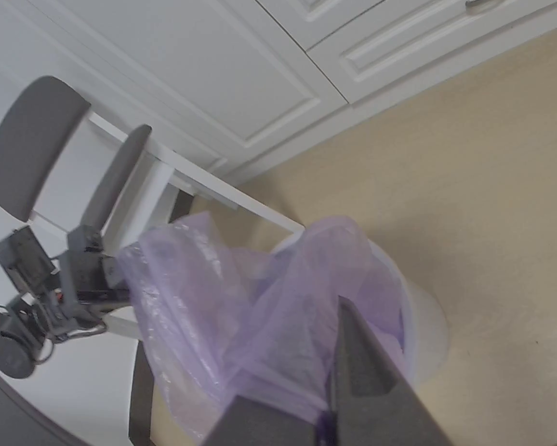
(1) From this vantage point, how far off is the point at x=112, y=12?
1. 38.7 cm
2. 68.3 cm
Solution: 1
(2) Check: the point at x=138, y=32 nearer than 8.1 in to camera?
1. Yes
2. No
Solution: 2
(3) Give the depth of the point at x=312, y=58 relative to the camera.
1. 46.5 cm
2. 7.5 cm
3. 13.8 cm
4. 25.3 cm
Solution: 1
